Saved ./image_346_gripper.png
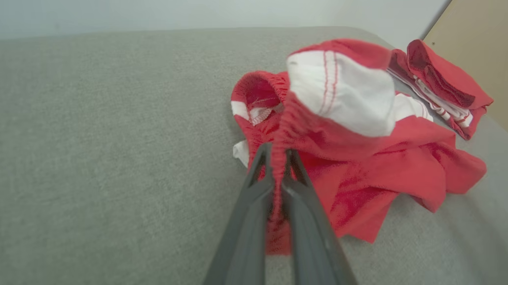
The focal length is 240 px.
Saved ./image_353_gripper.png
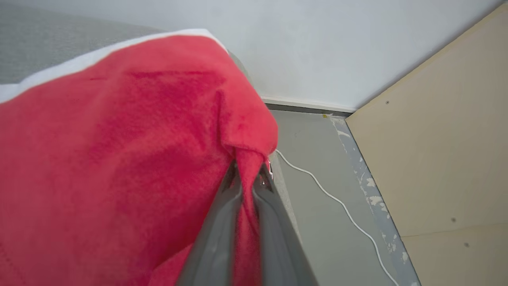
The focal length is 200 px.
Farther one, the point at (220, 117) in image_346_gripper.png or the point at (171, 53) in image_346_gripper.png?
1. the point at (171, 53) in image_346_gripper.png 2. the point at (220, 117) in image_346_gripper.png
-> 1
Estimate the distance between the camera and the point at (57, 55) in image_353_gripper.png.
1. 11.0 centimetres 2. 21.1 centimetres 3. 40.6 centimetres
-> 2
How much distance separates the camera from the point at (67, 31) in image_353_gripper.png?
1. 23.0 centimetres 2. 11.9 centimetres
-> 1
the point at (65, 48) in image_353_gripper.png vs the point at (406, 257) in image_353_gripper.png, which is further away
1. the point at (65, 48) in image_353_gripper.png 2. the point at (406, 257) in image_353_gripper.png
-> 2
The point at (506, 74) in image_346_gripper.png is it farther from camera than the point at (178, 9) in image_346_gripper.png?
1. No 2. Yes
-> 2
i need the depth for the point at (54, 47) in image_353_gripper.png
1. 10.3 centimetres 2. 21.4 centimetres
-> 2
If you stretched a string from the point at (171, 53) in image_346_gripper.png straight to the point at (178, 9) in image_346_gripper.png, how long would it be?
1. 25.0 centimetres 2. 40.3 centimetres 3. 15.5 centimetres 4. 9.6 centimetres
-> 1
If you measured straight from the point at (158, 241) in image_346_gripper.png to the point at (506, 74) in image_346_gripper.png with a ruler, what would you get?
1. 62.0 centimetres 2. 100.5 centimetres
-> 2
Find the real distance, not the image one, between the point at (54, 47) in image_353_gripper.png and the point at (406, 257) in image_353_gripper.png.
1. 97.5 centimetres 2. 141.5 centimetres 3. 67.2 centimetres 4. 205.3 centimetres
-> 1
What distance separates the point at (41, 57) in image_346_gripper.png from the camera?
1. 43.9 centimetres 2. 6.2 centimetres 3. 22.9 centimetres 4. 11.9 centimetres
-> 3
